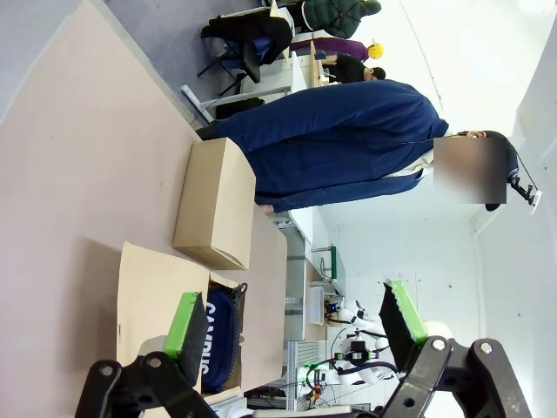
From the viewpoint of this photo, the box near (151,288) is 16 in away.
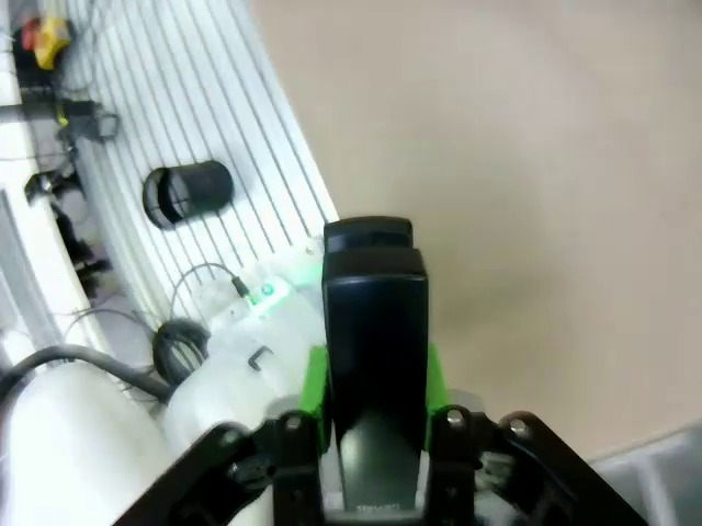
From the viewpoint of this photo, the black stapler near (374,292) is 4 in away.
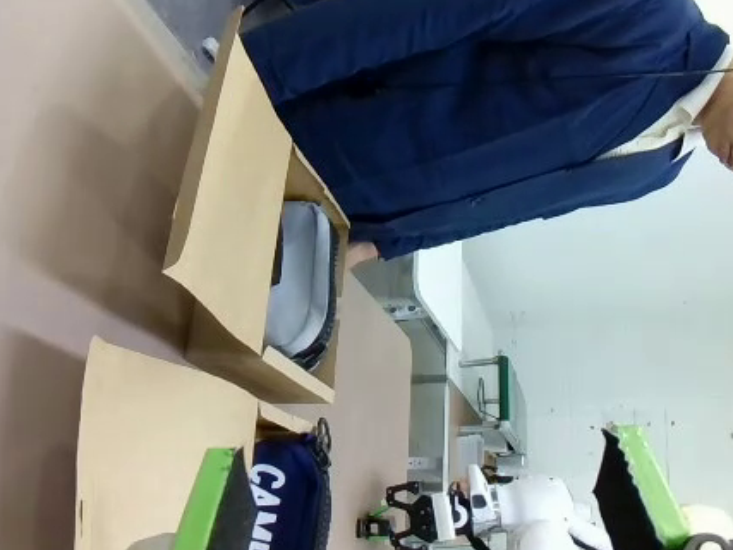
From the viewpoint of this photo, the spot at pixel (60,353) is 17 in away.
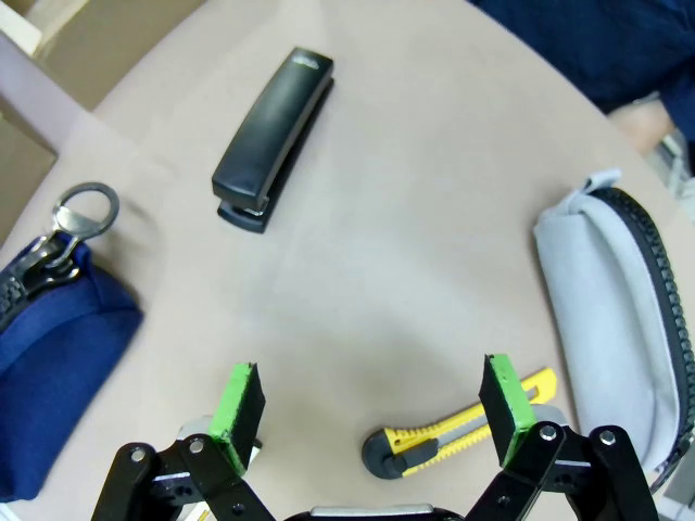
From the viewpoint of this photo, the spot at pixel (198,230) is 9 in away.
